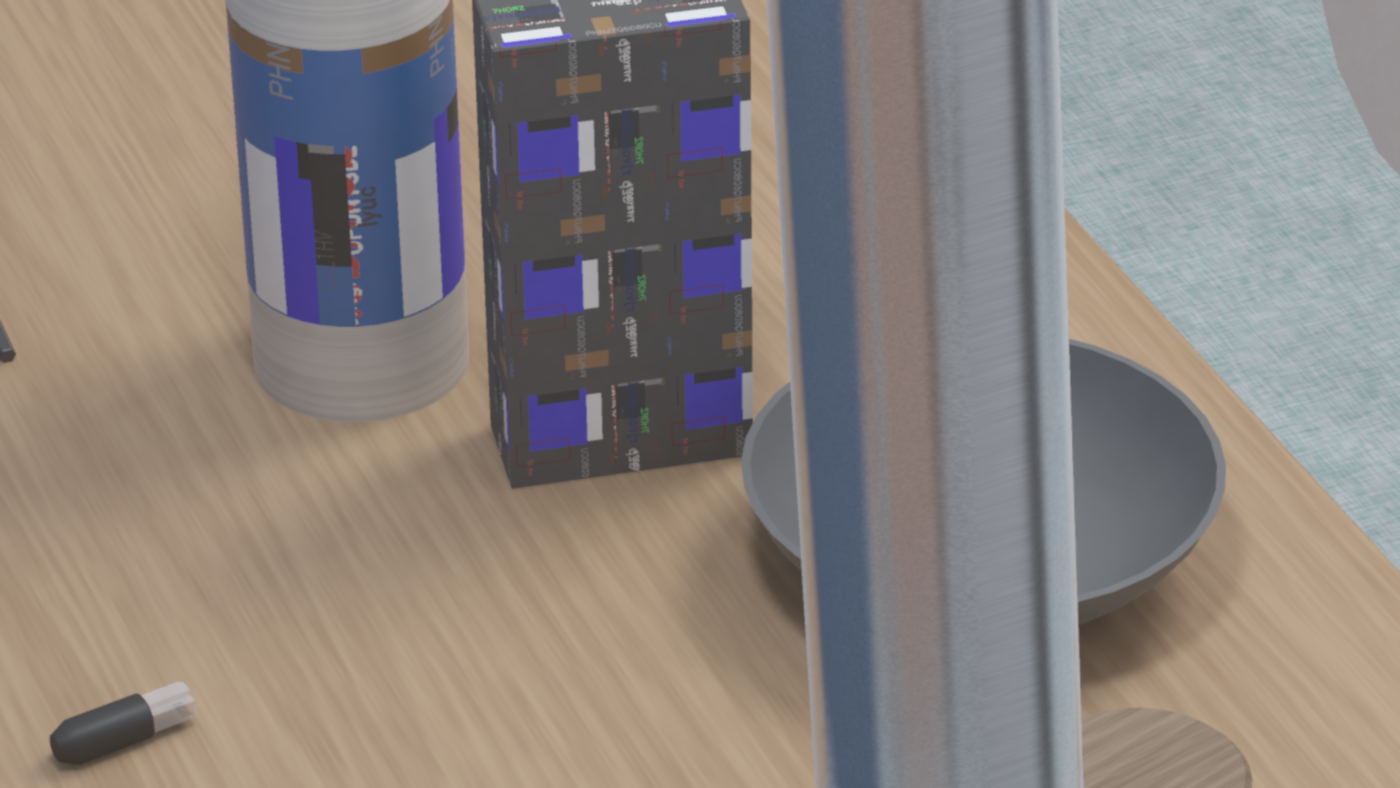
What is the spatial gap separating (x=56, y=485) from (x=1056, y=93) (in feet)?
2.24

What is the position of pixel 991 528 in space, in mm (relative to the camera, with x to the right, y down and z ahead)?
(65, 30, 1082)

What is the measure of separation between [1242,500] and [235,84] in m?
0.37

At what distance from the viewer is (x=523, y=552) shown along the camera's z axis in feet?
5.35

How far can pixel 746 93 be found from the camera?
62.64 inches

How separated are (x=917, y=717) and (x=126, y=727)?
0.50m

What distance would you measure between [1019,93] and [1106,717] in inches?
14.74

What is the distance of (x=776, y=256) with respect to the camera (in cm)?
177.7

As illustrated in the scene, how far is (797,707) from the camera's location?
61.50 inches

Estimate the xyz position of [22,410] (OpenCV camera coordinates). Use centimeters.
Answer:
(-23.6, 0.6, 170.2)

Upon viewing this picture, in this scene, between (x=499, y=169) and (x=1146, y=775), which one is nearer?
(x=1146, y=775)

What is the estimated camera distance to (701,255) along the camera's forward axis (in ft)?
5.33

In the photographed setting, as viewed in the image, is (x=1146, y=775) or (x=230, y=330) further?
(x=230, y=330)

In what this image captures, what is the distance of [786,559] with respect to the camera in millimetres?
1627

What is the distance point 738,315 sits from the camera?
1640 millimetres

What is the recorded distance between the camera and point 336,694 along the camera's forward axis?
5.151 ft
